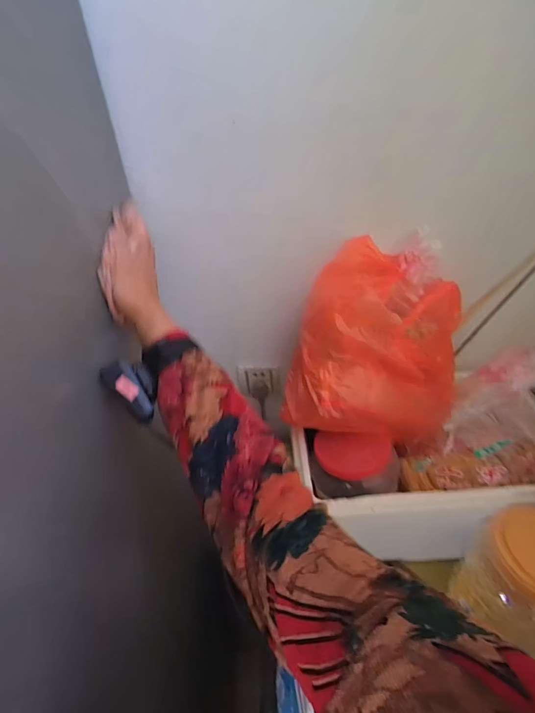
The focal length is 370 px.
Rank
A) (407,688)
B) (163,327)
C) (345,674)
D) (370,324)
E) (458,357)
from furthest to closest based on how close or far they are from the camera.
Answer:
(458,357), (370,324), (163,327), (345,674), (407,688)

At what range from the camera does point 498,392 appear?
0.526 metres

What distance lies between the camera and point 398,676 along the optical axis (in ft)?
0.573

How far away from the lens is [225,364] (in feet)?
2.483

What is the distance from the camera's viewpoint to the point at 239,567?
0.867ft

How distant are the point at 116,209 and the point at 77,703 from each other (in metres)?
0.672

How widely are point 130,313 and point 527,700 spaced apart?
415mm

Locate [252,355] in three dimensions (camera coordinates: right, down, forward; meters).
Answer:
(-0.031, -0.001, 0.755)

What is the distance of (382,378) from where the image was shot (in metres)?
0.571

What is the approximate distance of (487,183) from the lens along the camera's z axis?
23.54 inches

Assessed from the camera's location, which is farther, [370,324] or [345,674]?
[370,324]

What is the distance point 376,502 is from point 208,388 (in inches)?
13.09

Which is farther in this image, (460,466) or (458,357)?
(458,357)

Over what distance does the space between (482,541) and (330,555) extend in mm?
367

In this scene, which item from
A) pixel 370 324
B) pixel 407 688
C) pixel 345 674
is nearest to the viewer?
pixel 407 688

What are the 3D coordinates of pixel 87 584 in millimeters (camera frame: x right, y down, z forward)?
(-276, 351, 569)

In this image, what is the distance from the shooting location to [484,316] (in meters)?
0.653

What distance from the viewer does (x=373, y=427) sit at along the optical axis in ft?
1.880

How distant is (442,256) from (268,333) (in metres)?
0.345

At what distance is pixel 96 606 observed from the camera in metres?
0.572

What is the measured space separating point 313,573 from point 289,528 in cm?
3.3

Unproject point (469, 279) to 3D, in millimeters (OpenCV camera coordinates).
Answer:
(330, -126, 607)

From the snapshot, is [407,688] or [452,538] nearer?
[407,688]
